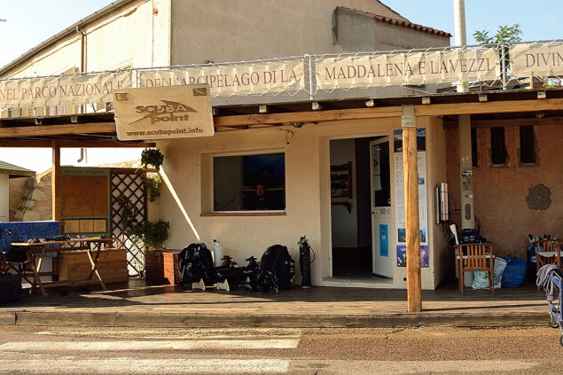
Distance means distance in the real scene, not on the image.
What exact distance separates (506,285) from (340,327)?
3.60 metres

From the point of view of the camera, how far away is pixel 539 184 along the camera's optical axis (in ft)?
39.2

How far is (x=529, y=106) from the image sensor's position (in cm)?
859

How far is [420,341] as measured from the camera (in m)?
7.88

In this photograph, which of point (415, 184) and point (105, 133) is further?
point (105, 133)

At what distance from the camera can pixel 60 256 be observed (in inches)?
495

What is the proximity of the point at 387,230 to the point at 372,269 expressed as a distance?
1.30 m

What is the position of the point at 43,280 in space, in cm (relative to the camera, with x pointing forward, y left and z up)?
(1296, 443, -173)

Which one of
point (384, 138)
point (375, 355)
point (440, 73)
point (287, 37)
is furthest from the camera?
point (287, 37)

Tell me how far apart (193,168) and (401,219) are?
4.45 metres

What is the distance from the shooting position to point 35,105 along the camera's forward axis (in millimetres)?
10476

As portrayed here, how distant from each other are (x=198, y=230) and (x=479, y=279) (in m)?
5.44

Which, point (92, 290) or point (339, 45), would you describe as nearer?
point (92, 290)

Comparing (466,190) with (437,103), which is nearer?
(437,103)

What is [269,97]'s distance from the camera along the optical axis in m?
12.8

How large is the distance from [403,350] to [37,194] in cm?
1687

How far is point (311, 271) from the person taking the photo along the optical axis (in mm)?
11919

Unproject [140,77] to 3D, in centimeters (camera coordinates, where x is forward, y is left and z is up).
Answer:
(1001, 209, 163)

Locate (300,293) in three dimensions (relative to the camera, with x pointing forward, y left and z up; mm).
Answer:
(11006, -309, -1720)

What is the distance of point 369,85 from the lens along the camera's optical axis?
8.81m

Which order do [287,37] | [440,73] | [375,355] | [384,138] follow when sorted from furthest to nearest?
[287,37]
[384,138]
[440,73]
[375,355]

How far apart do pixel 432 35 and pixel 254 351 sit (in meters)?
11.3

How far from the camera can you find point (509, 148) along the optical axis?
12.1m
